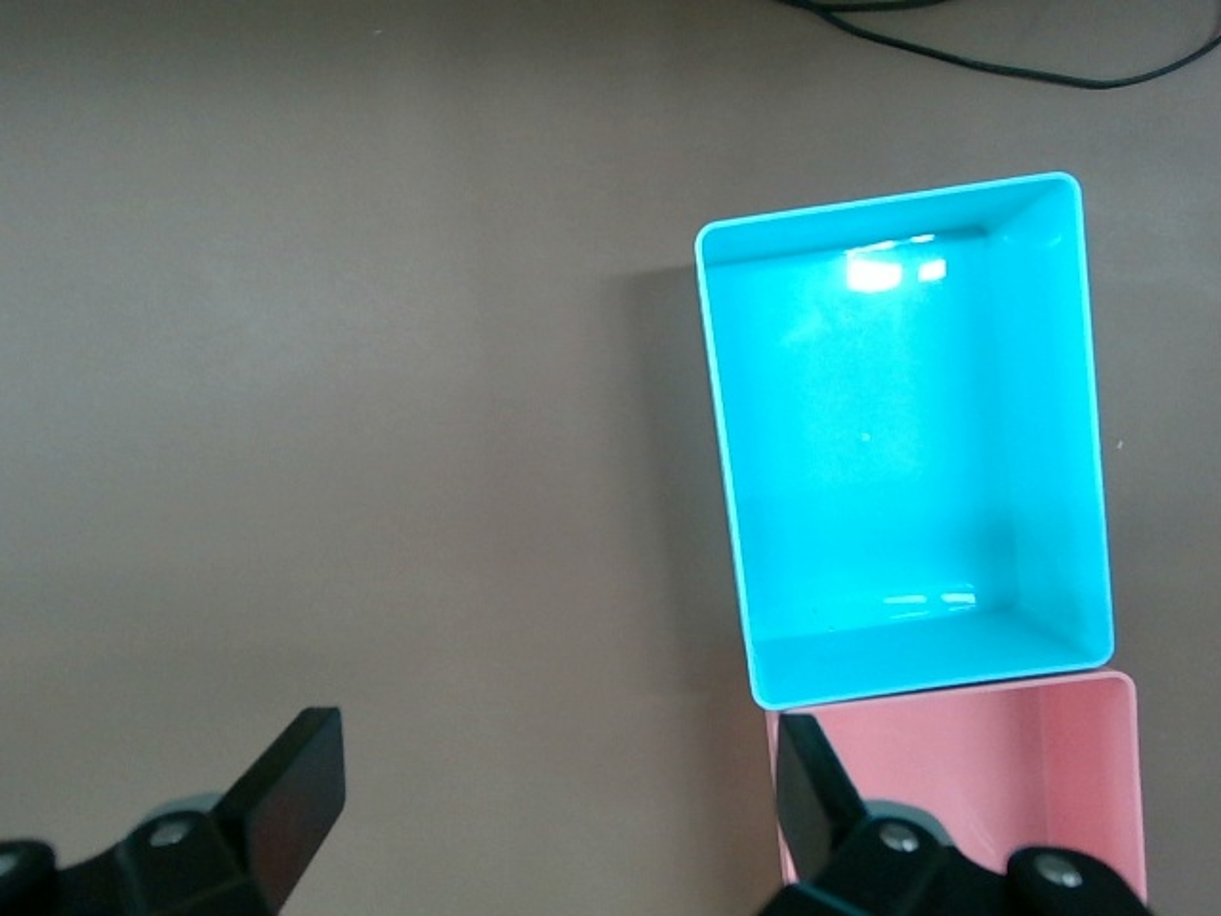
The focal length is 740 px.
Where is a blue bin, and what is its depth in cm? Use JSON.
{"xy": [901, 353], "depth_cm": 56.2}
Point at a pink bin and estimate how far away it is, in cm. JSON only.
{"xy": [1019, 762], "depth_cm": 58.3}
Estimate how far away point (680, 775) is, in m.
0.598
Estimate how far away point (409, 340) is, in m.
0.570
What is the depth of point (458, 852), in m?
0.609
